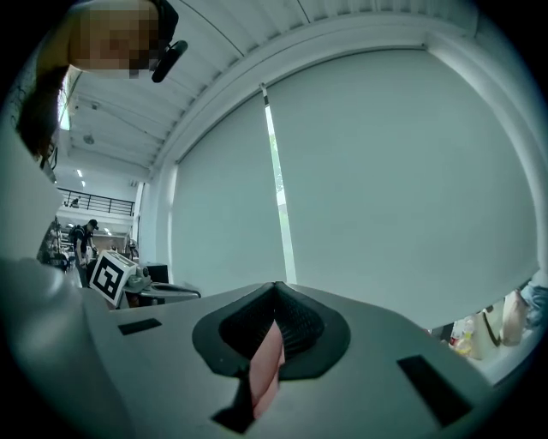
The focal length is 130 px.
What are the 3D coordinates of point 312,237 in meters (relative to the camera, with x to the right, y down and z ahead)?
(0.184, 0.091, 0.624)

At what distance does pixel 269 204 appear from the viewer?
2.512 feet

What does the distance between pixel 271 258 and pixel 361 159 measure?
27.65 inches

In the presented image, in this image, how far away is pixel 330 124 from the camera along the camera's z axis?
2.033 ft

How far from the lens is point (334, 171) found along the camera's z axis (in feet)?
1.96

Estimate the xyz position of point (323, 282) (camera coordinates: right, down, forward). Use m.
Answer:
(0.233, 0.308, 0.568)

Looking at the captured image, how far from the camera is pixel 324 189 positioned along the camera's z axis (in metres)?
0.61

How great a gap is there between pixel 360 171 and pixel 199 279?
147.7 centimetres

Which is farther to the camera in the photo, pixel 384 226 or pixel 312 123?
pixel 312 123

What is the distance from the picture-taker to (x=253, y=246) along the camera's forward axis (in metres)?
0.79

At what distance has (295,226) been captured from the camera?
0.67 metres

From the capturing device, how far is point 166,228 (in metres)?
1.54

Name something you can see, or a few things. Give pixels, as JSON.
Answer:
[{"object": "window blind", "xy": [384, 189]}]

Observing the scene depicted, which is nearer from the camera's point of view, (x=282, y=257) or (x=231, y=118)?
(x=282, y=257)

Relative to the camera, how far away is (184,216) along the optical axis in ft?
4.42

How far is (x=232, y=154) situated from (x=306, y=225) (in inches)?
33.56

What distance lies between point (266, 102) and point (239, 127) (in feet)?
1.08

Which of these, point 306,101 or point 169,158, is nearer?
point 306,101
